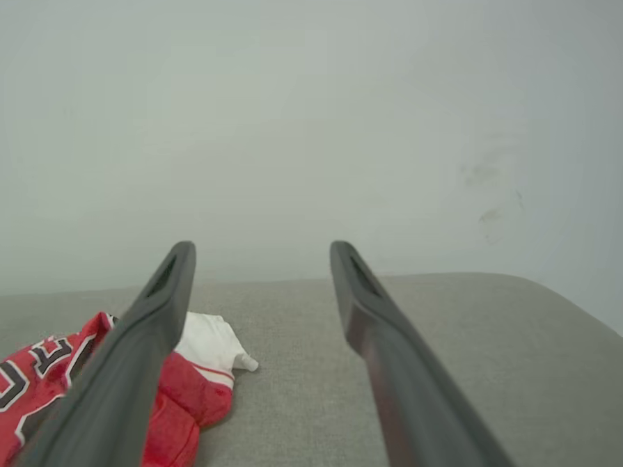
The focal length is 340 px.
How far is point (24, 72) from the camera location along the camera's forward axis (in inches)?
20.65

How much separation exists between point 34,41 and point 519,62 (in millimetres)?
820

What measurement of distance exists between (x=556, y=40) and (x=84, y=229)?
2.947 ft

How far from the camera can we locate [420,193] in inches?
25.46

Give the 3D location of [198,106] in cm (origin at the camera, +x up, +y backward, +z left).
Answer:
(22.3, -56.8, 19.7)

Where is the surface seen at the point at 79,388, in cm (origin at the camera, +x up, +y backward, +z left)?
(-3.0, -5.8, 4.4)

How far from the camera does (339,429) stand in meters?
0.264

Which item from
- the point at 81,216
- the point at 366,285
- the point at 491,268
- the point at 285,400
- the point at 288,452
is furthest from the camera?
the point at 491,268

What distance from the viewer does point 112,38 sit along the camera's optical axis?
20.57 inches

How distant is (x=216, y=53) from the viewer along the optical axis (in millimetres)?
544

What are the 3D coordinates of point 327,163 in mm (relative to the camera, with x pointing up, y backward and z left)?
(126, -617, -27)

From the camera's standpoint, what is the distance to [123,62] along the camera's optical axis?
536mm

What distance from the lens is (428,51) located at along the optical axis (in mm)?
570

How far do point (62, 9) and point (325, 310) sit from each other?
0.648 meters

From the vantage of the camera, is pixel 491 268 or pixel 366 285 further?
pixel 491 268

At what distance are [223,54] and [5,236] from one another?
58.9 cm

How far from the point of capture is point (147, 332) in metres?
0.073

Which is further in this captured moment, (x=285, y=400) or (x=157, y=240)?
(x=157, y=240)

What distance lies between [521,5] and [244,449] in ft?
2.333

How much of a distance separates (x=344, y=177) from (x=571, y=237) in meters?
0.442

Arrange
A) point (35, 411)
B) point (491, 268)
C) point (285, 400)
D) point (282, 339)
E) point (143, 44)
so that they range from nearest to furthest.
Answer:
point (35, 411), point (285, 400), point (282, 339), point (143, 44), point (491, 268)

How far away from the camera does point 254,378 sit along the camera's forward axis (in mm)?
307

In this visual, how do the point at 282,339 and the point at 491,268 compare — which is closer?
the point at 282,339
